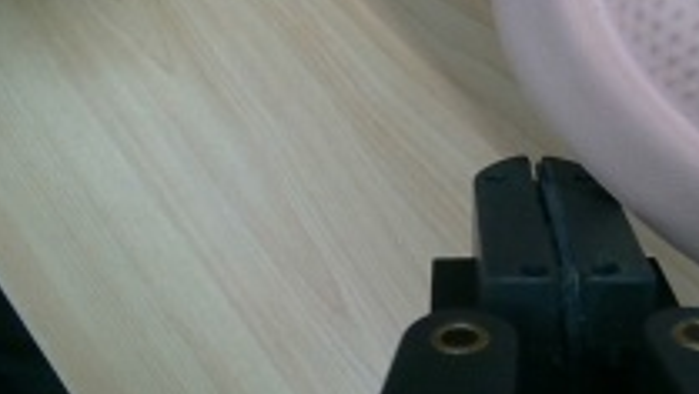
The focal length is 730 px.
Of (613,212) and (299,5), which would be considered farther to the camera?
(299,5)

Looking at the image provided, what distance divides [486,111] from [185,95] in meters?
0.144

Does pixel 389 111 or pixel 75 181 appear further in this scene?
pixel 75 181

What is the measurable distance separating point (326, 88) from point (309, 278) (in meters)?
0.088

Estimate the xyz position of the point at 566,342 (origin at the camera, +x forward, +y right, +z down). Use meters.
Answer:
(0.079, 0.024, 0.016)

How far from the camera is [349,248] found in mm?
332

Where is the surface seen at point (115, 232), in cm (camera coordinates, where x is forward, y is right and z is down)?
(36.2, -10.6, 1.6)

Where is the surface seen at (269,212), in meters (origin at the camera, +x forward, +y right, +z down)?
(0.343, -0.035, 0.006)

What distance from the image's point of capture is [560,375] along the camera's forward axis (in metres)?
0.081

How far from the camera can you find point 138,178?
1.187 feet

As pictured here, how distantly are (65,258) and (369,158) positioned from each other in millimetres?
151

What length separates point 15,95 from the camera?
38.5 centimetres

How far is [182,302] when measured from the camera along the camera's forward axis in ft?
1.145

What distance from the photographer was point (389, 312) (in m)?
0.323

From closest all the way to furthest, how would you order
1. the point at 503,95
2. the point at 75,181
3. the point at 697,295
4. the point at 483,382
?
1. the point at 483,382
2. the point at 697,295
3. the point at 503,95
4. the point at 75,181

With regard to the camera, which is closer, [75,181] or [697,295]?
[697,295]

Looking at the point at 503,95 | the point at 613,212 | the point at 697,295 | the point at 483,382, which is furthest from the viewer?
the point at 503,95

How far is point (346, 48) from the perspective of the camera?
1.127ft

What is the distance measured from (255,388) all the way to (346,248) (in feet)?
0.239

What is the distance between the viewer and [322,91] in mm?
344

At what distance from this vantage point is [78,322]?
0.361m

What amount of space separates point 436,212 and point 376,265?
36 millimetres

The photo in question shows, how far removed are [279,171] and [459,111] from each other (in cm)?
8.7
